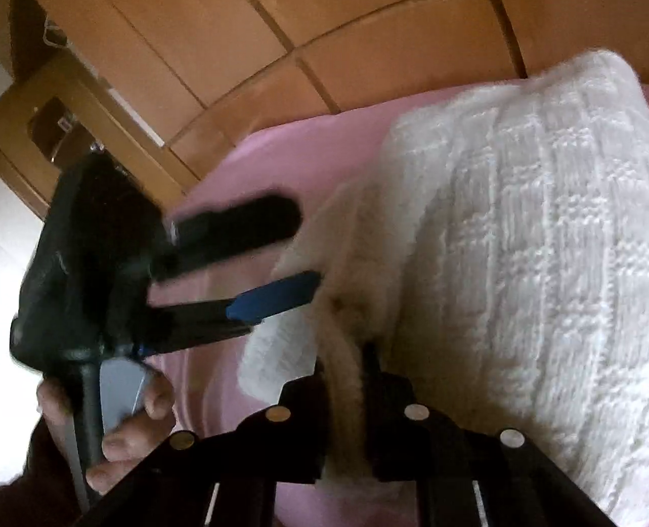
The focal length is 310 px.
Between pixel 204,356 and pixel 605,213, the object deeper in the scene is pixel 204,356.
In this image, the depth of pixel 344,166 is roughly 42.8 cm.
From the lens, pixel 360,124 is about 48.7 cm away.
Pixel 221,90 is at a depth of 70.2 cm.
